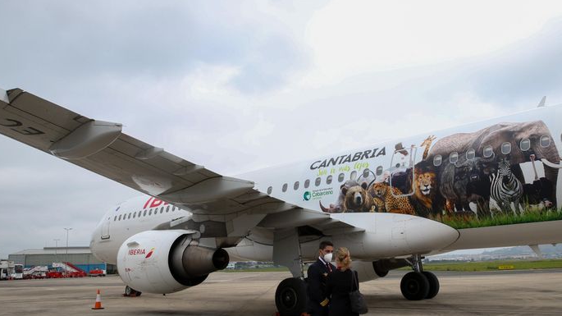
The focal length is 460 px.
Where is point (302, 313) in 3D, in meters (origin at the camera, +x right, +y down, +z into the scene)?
(0.42, 3.06, 9.04)

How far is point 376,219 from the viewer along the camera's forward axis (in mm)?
9695

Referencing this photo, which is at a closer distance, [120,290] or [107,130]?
[107,130]

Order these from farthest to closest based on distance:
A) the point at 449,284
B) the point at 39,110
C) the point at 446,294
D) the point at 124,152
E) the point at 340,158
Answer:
the point at 449,284, the point at 446,294, the point at 340,158, the point at 124,152, the point at 39,110

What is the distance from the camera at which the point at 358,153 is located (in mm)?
11010

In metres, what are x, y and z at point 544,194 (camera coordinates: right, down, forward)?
(4.67, 0.65, 7.90)

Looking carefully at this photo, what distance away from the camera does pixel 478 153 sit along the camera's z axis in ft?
28.8

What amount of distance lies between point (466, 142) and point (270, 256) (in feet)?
17.6

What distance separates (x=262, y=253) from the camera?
11449 mm

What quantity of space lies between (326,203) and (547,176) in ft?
15.6

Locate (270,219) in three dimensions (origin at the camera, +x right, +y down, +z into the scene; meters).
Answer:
(-0.21, 1.28, 9.61)

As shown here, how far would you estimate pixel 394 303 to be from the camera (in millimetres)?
11425

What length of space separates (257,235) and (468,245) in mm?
4724

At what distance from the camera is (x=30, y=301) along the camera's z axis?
15.9 meters

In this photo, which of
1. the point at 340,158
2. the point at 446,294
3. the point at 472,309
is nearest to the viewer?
the point at 472,309

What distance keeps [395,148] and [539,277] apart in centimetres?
1689

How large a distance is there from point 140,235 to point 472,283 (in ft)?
49.4

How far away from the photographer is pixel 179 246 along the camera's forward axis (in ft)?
31.8

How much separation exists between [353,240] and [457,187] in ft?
7.97

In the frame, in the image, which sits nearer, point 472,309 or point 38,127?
point 38,127

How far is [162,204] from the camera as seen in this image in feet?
45.8

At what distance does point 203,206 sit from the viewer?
30.5 feet

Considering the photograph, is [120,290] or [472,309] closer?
[472,309]
